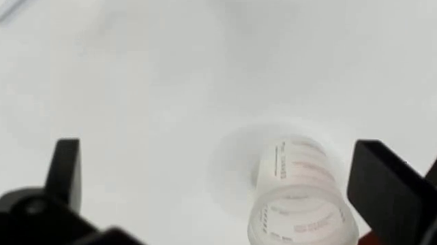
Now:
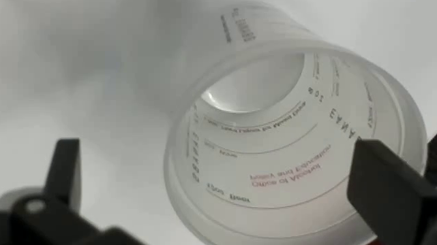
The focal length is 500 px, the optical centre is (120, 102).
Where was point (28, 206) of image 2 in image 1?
on the gripper
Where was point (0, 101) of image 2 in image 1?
[156, 175]
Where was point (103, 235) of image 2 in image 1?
on the gripper
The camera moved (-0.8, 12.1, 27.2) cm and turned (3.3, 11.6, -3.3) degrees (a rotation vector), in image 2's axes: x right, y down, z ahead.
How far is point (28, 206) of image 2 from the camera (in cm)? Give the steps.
Same point in image 1: it moves with the camera, so can't triangulate
Depth by eye ≈ 11.4 cm
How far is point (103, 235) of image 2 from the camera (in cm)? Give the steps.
Same point in image 1: it moves with the camera, so can't triangulate
Depth by eye ≈ 9.7 cm
